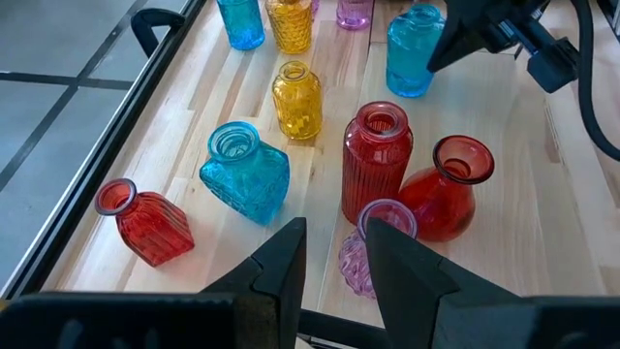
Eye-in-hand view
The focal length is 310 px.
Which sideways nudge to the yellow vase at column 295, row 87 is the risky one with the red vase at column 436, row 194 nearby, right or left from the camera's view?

right

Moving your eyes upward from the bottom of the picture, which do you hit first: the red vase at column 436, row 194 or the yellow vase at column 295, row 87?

the red vase

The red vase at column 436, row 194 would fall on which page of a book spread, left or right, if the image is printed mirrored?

left

